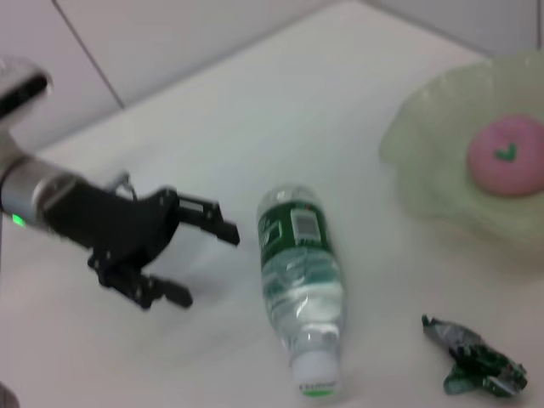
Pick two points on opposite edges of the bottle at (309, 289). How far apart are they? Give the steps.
Physical span ≈ 5.9 cm
Edge pixels: (263, 294), (344, 287)
Apparent span = √((344 - 263)² + (294 - 287)²) = 81 px
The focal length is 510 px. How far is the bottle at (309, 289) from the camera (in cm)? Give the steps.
Depth = focal length × physical span / apparent span = 510 × 5.9 / 81 = 37.1 cm
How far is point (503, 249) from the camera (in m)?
0.39
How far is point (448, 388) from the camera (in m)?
0.33
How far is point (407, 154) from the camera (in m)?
0.43
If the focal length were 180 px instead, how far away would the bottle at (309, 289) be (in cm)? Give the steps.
Depth = focal length × physical span / apparent span = 180 × 5.9 / 81 = 13.1 cm
